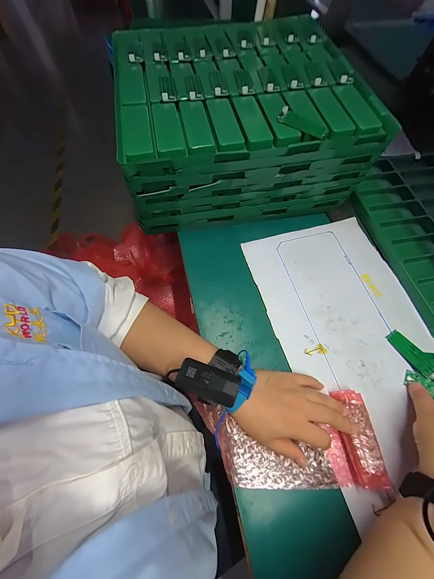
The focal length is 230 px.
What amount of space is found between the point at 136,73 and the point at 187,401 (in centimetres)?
54.1

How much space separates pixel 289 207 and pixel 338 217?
0.108 metres

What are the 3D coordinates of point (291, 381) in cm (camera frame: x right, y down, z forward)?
(9.7, 12.0, 29.6)

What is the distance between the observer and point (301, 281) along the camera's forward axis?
39.3cm

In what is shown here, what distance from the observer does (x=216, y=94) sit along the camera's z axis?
350 millimetres

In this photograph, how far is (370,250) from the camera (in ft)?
1.382

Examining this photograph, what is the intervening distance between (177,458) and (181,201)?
35.0cm

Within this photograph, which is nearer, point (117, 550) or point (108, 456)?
point (117, 550)

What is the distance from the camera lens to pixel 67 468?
144mm

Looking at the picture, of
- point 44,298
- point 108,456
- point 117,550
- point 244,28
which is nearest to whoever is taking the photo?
point 117,550

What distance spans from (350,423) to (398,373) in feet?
0.396

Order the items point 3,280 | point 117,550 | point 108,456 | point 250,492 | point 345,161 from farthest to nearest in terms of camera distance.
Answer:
point 345,161, point 250,492, point 3,280, point 108,456, point 117,550

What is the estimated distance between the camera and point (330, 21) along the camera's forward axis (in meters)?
0.717

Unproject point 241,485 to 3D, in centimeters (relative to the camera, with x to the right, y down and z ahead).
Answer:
(3.0, 23.9, 27.7)

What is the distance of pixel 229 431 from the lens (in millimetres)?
297

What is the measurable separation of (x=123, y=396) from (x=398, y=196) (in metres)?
0.594

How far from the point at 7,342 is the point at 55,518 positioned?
110mm

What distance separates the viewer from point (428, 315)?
35.9 centimetres

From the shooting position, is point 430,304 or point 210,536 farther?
point 430,304

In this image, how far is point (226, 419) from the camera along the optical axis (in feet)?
0.995

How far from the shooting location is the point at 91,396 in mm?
165

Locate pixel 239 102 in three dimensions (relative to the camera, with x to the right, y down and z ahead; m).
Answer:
(0.035, -0.295, 0.359)

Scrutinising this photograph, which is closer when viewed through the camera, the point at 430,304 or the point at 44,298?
the point at 44,298
